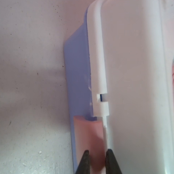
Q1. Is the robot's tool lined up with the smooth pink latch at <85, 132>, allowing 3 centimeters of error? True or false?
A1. True.

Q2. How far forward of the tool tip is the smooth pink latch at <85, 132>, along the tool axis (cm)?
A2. ~1.3 centimeters.

